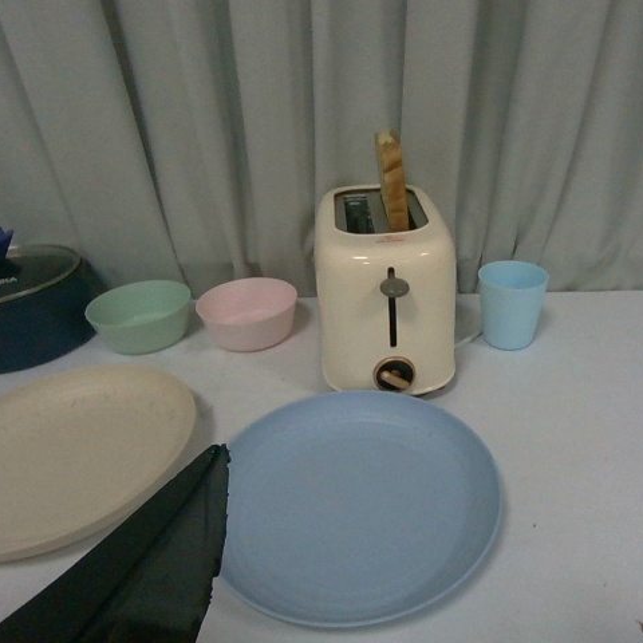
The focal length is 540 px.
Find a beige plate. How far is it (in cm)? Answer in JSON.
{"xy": [60, 456], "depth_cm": 46.5}
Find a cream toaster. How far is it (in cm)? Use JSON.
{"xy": [387, 287], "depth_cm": 44.6}
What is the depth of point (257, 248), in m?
0.671
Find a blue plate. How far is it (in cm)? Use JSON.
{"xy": [367, 494], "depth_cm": 42.0}
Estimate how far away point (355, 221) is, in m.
0.522
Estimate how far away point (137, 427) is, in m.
0.493
